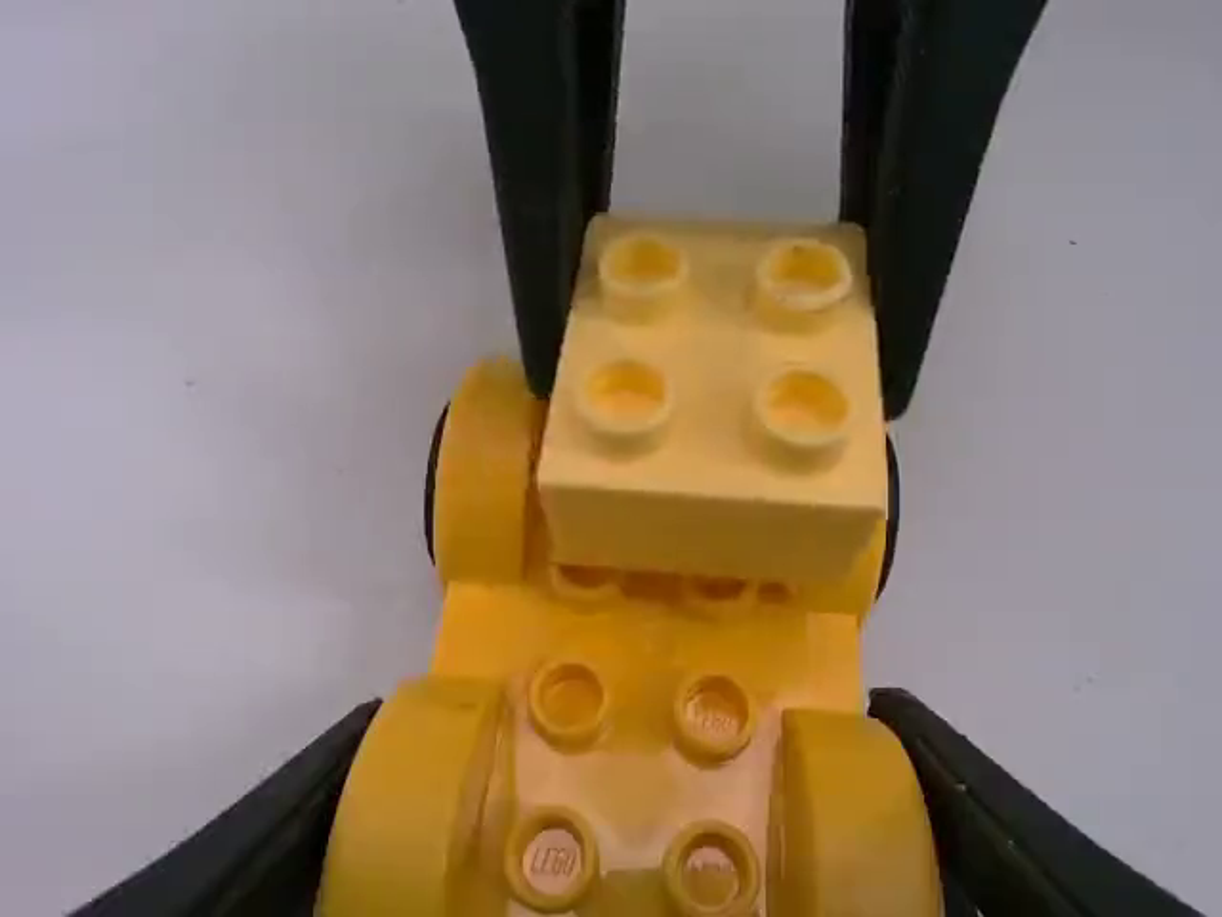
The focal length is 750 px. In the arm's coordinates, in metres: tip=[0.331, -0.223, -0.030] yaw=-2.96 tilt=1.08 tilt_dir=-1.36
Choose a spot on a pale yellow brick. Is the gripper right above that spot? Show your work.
Pale yellow brick: at (716, 352)
Going straight down, the gripper lands at: (631, 736)
Gap right in the image ≈ 0.011 m
Gap up in the image ≈ 0.026 m
Image right, in the arm's axes = (cos(yaw), sin(yaw)) = (cos(-2.96), sin(-2.96)) = (-0.984, -0.181)
Image up, in the arm's axes = (-sin(yaw), cos(yaw)) = (0.181, -0.984)
Move = gap right × image right + gap up × image up = 0.011 × (-0.984, -0.181) + 0.026 × (0.181, -0.984) = (-0.006, -0.028) m
New position = tip + move = (0.331, -0.223) + (-0.006, -0.028) = (0.325, -0.251) m
Length of the move = √((-0.006)² + (-0.028)²) = 0.029 m
Lined up (within 0.02 m)? 0.029 ≥ 0.02, so no
